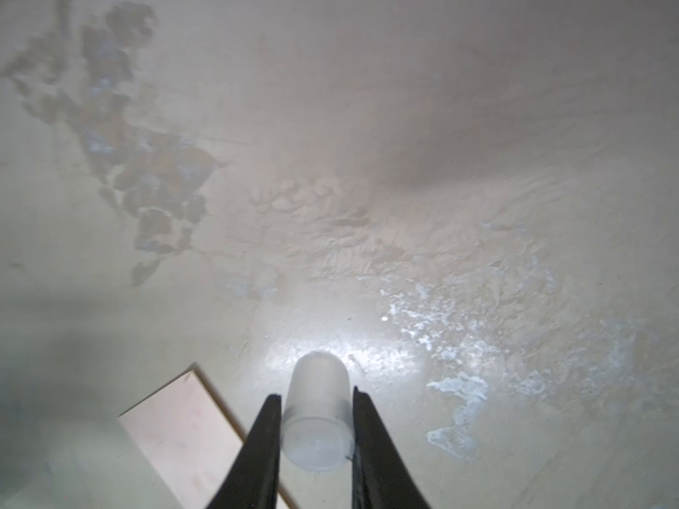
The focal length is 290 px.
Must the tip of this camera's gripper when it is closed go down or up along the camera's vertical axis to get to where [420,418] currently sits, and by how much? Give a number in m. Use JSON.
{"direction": "down", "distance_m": 0.052}

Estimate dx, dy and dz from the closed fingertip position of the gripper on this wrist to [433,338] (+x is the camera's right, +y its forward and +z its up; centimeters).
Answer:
(6.5, 8.6, 0.2)

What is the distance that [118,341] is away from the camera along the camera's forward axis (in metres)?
0.23

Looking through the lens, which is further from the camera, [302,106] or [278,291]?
[278,291]

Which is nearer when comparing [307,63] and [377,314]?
[307,63]

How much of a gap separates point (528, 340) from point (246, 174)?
0.620 ft

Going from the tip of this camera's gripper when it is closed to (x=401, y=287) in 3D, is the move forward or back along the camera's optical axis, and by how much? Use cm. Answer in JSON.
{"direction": "forward", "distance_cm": 8.1}

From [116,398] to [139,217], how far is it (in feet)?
0.53

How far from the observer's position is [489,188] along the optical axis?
0.511ft

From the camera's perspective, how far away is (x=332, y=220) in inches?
6.79

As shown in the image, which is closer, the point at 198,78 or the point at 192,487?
the point at 198,78

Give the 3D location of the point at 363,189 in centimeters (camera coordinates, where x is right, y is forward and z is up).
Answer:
(1.3, 16.5, 3.5)

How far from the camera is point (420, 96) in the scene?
0.493ft

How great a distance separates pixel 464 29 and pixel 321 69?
71mm

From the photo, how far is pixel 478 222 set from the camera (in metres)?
0.16

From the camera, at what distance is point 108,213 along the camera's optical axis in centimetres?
19.8

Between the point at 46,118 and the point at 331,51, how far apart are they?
0.684 feet

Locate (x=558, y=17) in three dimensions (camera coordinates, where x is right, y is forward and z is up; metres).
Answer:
(0.097, 0.135, 0.100)

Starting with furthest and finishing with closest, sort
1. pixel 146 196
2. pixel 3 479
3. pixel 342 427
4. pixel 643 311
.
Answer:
pixel 3 479
pixel 146 196
pixel 643 311
pixel 342 427

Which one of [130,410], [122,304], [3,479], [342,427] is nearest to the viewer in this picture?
[342,427]

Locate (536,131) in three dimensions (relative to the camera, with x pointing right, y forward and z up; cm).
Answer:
(9.5, 14.7, 5.6)

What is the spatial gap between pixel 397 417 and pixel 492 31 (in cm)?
21.2

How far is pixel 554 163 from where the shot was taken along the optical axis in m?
0.15

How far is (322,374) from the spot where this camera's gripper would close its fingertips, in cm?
1.2

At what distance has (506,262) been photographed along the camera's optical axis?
0.16m

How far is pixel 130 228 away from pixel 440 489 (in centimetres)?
28.0

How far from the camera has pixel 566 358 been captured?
0.17 meters
